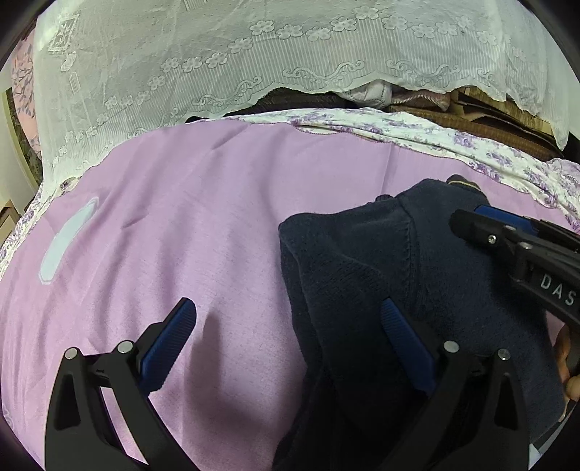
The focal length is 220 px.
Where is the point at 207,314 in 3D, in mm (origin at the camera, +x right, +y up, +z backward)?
(-53, -51, -136)

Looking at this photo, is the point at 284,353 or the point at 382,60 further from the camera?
the point at 382,60

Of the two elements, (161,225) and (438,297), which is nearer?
(438,297)

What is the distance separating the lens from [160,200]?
8.86 inches

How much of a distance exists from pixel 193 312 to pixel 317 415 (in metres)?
0.086

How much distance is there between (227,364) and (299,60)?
1.709 feet

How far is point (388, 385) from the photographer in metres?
0.081

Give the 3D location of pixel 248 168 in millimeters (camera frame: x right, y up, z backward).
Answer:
(-46, 83, -254)

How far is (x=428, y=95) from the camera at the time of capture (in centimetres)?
34.4

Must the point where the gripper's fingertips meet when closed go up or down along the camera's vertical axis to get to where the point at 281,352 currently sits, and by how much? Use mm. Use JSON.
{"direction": "down", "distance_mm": 32}

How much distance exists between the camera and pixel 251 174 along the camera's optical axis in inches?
9.69

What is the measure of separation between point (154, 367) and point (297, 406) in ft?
0.250

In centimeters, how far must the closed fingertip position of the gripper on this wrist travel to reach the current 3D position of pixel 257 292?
2.5

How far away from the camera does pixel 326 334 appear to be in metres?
0.102

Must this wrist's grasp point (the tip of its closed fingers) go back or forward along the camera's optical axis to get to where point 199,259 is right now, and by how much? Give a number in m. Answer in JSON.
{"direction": "forward", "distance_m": 0.039}

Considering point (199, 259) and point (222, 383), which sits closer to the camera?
point (222, 383)

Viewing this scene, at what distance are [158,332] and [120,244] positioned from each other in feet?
0.490

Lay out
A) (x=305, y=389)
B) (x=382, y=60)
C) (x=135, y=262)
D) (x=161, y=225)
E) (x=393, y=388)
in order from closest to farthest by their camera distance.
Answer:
(x=393, y=388) → (x=305, y=389) → (x=135, y=262) → (x=161, y=225) → (x=382, y=60)

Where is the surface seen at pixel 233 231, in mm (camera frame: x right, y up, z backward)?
(-46, 6, -188)

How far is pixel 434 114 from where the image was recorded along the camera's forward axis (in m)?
0.359

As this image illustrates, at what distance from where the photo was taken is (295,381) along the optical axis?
0.105m

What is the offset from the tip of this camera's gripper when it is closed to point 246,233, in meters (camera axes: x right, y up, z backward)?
(-0.034, 0.038, -0.054)

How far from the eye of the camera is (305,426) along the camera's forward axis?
0.080 meters

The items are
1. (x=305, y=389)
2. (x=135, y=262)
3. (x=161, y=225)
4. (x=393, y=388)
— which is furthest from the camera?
(x=161, y=225)

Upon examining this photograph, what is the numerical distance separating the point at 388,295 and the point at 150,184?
0.291 metres

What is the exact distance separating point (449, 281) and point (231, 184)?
0.723 ft

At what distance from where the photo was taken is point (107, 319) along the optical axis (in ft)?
0.405
